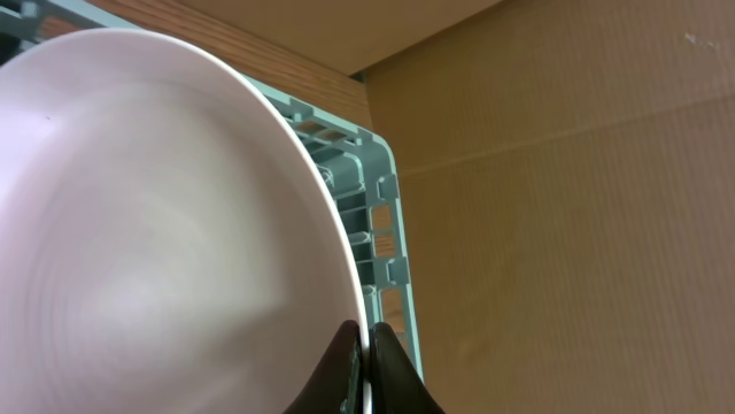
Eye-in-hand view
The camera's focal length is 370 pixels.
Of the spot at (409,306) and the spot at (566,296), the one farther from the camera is the spot at (566,296).
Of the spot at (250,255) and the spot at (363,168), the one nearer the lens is the spot at (250,255).
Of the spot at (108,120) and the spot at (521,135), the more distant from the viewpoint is the spot at (521,135).
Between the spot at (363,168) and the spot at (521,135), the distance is 22.9 cm.
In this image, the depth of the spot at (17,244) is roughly 12.9 cm.
